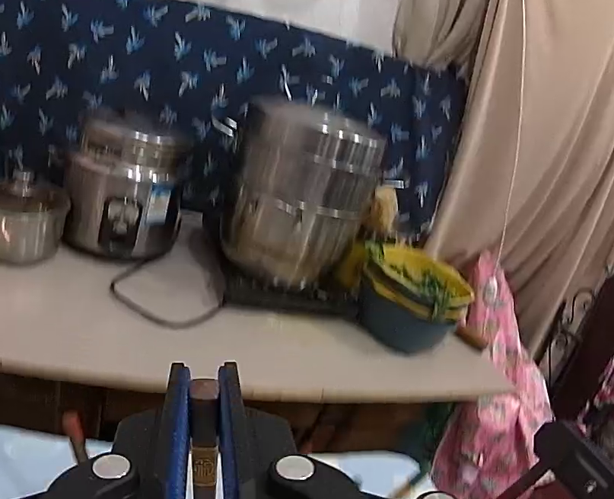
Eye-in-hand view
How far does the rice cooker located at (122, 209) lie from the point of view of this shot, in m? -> About 0.790 m.
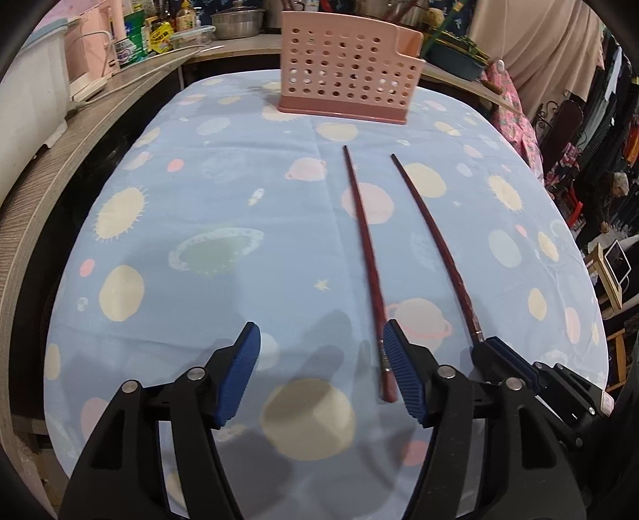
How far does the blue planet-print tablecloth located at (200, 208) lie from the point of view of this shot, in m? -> About 0.189 m.
